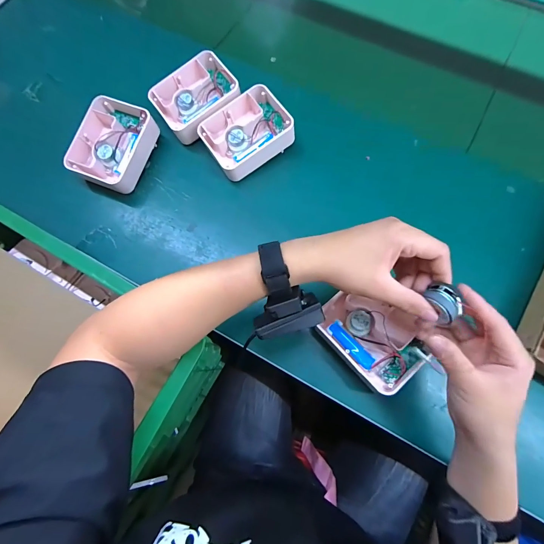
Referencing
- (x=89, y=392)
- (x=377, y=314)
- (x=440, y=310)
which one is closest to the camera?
(x=89, y=392)

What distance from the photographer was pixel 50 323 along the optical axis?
47.2cm

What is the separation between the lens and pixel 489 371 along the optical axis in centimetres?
26.5

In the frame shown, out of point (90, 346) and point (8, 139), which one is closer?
point (90, 346)

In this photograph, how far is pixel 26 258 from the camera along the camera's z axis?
20.06 inches

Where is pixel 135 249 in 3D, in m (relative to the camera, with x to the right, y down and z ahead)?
(-0.208, -0.035, 0.457)

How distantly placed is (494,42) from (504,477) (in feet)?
2.492

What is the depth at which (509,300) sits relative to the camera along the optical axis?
1.520 feet

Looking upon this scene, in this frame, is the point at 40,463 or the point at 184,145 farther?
the point at 184,145

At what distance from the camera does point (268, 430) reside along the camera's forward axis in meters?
0.543

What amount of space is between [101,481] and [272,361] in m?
0.232

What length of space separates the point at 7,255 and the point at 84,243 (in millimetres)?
120

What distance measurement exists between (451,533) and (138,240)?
1.637 ft

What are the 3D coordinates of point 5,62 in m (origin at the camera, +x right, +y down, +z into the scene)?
(-0.558, -0.438, 0.629)

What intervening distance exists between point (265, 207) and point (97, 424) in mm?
380

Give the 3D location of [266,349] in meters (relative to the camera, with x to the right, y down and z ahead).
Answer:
(-0.008, 0.106, 0.408)

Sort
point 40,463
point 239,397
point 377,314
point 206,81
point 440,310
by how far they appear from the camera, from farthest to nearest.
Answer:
point 239,397
point 206,81
point 377,314
point 440,310
point 40,463

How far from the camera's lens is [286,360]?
0.409 meters

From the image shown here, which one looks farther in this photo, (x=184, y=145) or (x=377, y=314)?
(x=184, y=145)

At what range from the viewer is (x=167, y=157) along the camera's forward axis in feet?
1.634

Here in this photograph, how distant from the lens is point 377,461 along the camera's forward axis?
1.682ft

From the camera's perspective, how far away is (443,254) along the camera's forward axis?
0.267 meters

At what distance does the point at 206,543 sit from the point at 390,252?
0.917 ft
